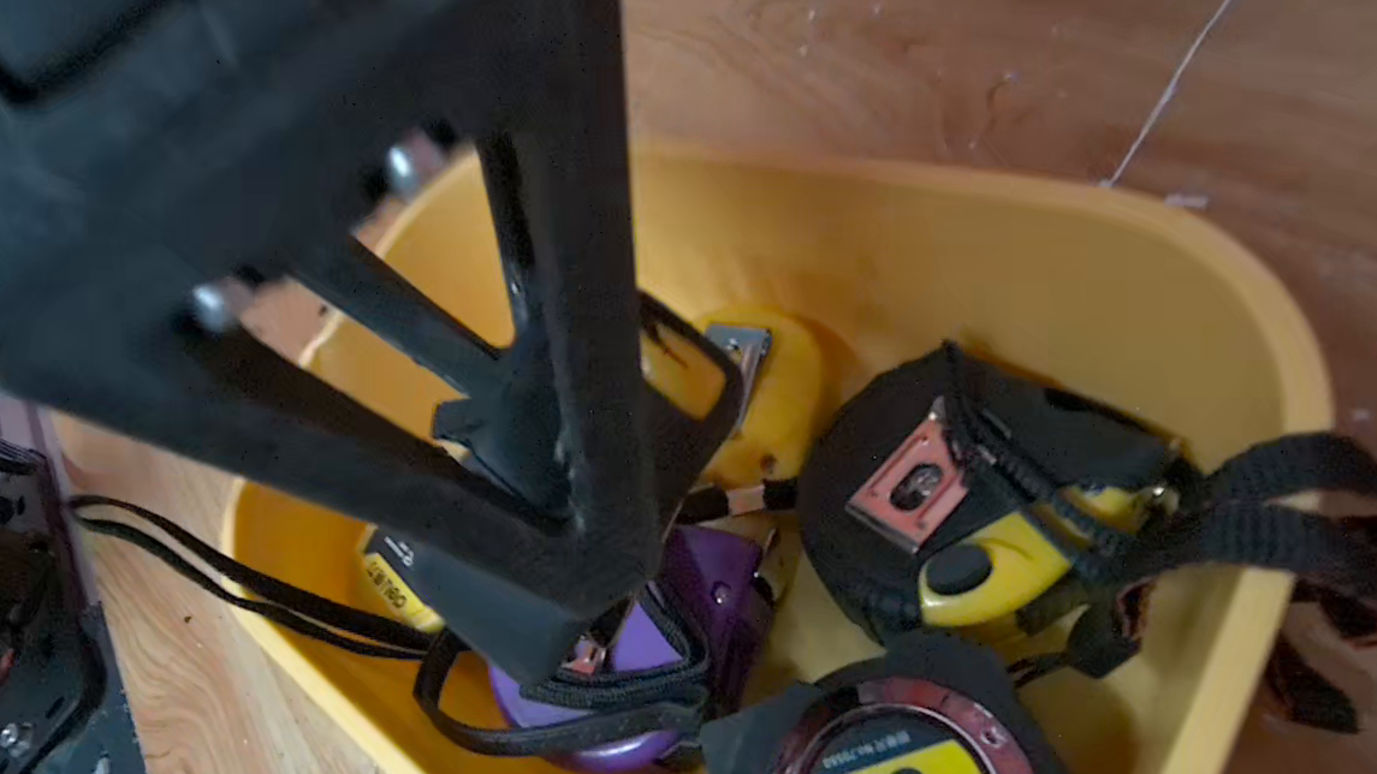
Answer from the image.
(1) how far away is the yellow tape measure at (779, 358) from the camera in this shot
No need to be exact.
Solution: Close to 22 cm.
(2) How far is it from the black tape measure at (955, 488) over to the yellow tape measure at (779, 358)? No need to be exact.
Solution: Just about 7 cm.
